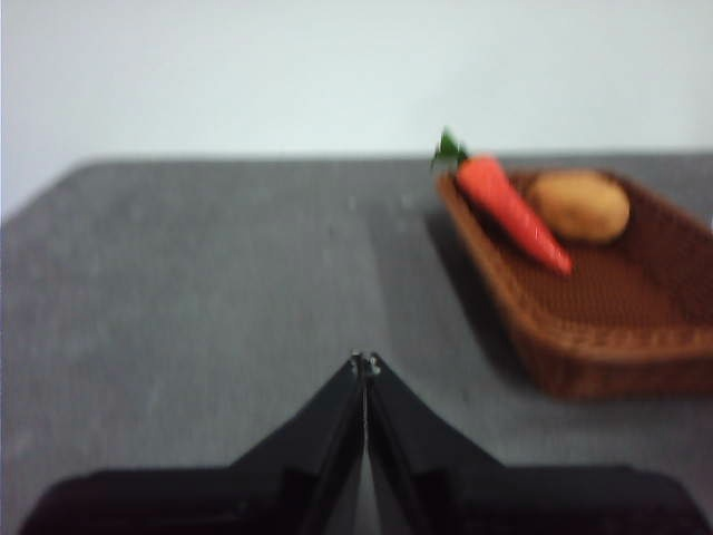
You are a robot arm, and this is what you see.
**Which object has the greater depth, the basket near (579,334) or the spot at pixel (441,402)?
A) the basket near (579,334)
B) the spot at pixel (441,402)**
B

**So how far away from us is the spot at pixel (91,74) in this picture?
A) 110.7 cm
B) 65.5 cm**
B

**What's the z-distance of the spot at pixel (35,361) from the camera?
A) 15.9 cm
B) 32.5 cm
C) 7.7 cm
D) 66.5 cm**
B

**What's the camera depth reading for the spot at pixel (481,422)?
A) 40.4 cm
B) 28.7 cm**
B

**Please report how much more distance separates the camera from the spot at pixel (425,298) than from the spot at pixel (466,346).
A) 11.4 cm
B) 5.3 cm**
B

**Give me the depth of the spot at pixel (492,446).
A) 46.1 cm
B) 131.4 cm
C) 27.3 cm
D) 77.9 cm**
C

